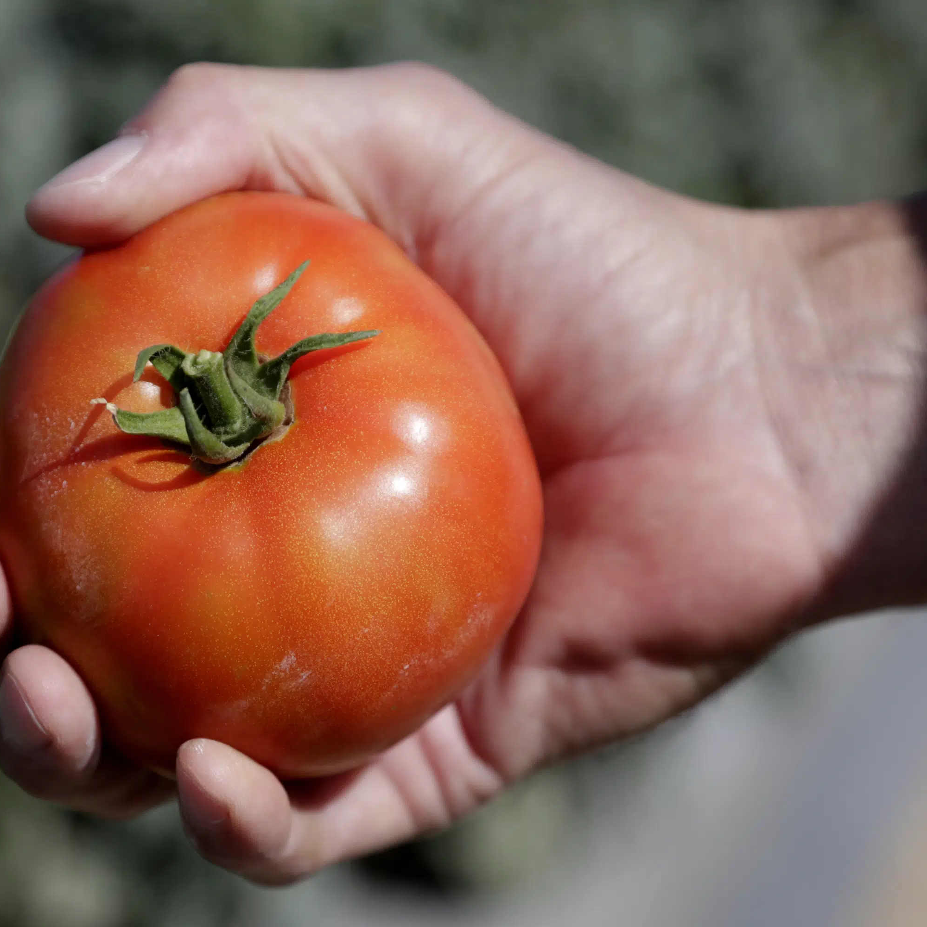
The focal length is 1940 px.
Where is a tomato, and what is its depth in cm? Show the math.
Position in the image: (278, 527)
Endpoints: (103, 252), (416, 727)
Apparent size = sqrt((416 - 103)^2 + (727 - 252)^2) = 569 px
True size ≈ 8.5 cm
Depth = focal length * true size / apparent size = 1940 * 8.5 / 569 = 29.0 cm
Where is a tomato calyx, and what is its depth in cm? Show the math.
Position in the image: (227, 387)
Endpoints: (130, 434), (374, 331)
Apparent size = sqrt((374 - 130)^2 + (434 - 331)^2) = 265 px
True size ≈ 3.9 cm
Depth = focal length * true size / apparent size = 1940 * 3.9 / 265 = 28.6 cm
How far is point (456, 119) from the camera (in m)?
0.36
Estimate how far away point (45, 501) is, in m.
0.29
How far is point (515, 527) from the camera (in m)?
0.30
